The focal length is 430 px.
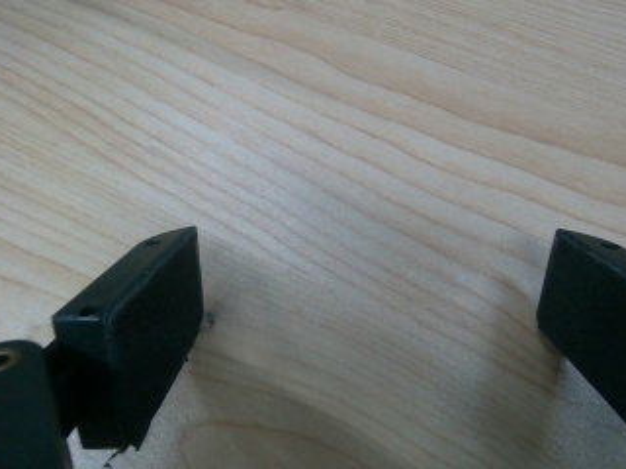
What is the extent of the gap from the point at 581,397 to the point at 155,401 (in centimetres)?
8.8

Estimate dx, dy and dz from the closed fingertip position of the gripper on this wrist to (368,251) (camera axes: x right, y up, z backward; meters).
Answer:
(0.002, 0.002, 0.003)

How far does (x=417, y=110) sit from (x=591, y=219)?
0.058 meters

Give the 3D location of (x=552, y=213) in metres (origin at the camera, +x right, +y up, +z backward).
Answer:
(0.065, 0.006, -0.112)

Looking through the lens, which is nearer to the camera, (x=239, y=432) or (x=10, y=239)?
(x=239, y=432)

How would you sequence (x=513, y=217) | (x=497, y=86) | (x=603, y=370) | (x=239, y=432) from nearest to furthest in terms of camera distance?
(x=603, y=370) < (x=239, y=432) < (x=513, y=217) < (x=497, y=86)

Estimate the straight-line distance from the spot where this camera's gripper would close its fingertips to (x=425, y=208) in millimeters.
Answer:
22

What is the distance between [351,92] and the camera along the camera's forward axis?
0.135 m

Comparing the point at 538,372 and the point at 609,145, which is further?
the point at 609,145

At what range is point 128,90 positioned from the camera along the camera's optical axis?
13.8cm

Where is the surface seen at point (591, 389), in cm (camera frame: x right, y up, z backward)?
(6.2, -3.5, -9.2)

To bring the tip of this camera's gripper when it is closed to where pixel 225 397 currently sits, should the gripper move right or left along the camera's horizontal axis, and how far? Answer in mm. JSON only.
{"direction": "left", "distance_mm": 32}

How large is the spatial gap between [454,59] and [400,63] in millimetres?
19

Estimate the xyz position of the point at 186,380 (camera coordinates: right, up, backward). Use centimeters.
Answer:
(-2.8, -3.3, -9.7)

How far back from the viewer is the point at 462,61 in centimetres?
14.0

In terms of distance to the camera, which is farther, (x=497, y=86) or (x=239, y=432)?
(x=497, y=86)

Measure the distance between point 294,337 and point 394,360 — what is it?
0.93 inches

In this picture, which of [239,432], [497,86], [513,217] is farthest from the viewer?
[497,86]

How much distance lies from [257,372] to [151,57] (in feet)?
0.366

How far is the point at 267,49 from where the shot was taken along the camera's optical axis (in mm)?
145

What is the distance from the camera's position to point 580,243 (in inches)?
3.04

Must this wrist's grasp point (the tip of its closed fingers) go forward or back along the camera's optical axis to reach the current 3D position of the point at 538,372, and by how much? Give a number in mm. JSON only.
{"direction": "back", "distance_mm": 18}

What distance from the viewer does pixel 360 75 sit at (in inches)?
5.43

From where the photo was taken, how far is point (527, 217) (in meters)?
0.112

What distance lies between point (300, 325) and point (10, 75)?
0.129 meters

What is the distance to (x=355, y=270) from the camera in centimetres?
10.7

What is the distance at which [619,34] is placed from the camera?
0.472 feet
